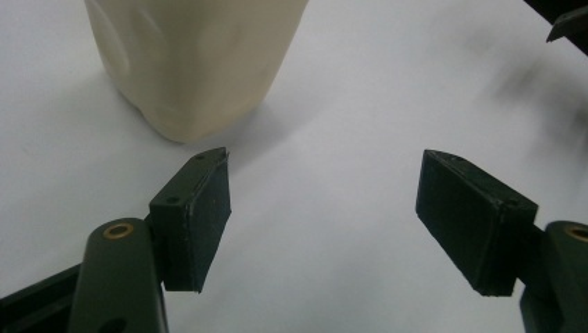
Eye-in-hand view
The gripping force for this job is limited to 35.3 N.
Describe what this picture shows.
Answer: Two dark gripper jaws are open over a plain whitish surface, with a smooth cream-coloured object at the upper left and part of a dark object at the upper right.
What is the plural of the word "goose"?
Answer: The plural of "goose" is "geese".
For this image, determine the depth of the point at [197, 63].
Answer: 117 mm
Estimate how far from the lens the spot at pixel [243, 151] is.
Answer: 197 mm
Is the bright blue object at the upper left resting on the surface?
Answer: The object at the upper left is cream or beige, not bright blue, and it appears to rest on the surface.
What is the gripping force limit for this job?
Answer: The gripping force limit is 35.3 N.
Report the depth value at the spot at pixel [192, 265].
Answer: 74 mm
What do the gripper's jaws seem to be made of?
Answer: They seem to be made of dark plastic.
